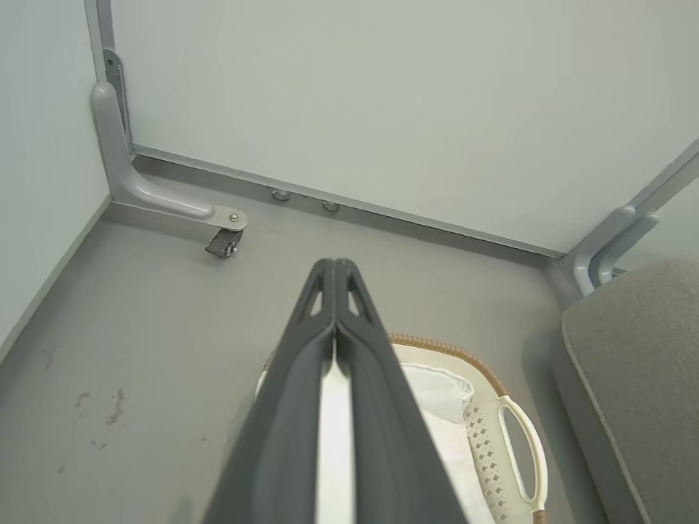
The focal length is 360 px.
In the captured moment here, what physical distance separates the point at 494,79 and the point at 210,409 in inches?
24.14

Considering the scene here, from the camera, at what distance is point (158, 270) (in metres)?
0.54

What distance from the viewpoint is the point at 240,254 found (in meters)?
0.62

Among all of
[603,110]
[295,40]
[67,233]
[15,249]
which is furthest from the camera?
[603,110]

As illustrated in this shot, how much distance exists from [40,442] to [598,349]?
72.4cm

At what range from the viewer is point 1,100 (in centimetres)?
26.3

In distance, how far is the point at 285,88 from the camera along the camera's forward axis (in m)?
0.53

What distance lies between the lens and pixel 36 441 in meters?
0.36

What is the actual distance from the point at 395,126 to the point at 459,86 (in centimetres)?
10.9

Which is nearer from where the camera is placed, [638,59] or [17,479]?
[17,479]

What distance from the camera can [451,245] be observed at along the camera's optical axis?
830 mm

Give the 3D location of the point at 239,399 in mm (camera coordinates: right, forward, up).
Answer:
(-146, 470, -184)

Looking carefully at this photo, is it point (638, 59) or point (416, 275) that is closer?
point (638, 59)

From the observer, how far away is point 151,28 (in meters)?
0.46

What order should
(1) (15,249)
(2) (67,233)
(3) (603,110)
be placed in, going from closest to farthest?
(1) (15,249) → (2) (67,233) → (3) (603,110)

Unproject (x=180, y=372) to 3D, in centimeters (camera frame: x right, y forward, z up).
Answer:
(-22.6, 46.5, -14.9)

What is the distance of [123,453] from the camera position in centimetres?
38.9

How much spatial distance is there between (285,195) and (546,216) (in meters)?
0.53

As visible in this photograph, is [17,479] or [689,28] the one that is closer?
[17,479]

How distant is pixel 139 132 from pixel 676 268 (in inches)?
32.51

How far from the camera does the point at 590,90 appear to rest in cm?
54.7

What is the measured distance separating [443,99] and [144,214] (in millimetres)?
534

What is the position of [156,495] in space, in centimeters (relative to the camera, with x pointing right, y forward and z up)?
(-21.2, 37.7, -25.8)
